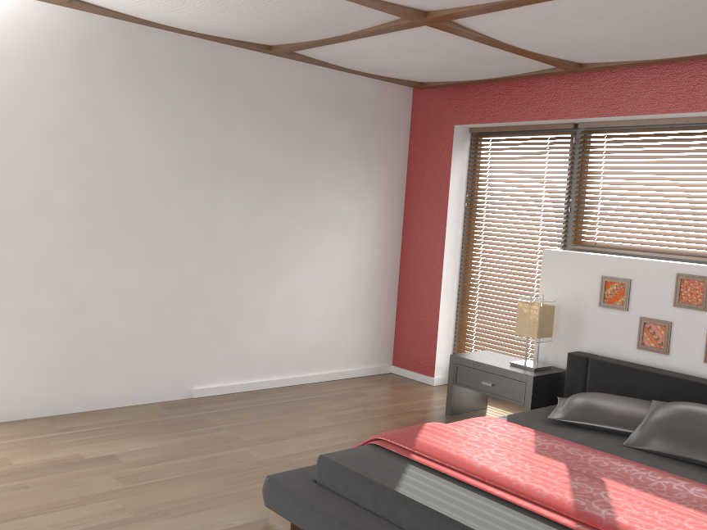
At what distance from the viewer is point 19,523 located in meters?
3.00

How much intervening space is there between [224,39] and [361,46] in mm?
862

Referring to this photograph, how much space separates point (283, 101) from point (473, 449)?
3.06 m

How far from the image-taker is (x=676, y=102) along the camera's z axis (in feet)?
14.4

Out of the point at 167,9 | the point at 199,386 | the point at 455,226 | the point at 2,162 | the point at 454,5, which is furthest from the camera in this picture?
the point at 455,226

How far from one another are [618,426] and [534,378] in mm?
838

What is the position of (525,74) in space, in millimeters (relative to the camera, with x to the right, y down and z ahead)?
(1158, -1279, 4871)

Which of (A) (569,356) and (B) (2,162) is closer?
(B) (2,162)

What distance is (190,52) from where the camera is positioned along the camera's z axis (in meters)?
4.78

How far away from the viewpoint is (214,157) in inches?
196

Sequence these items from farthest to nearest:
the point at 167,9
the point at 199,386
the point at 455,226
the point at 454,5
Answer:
1. the point at 455,226
2. the point at 199,386
3. the point at 167,9
4. the point at 454,5

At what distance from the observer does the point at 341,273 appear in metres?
5.81

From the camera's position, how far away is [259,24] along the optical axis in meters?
3.86

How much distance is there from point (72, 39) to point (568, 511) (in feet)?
12.1

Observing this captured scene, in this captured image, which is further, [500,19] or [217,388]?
[217,388]

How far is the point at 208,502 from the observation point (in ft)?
10.9

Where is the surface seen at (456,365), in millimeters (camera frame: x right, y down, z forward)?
(713, 695, 5007)

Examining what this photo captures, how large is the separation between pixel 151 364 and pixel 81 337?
52cm

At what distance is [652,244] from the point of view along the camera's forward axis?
4684 mm

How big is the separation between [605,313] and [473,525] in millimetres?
2486

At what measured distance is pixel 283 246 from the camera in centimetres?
542

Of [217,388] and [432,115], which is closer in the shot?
[217,388]

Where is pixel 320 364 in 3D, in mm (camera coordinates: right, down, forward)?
(-259, 793, 5768)
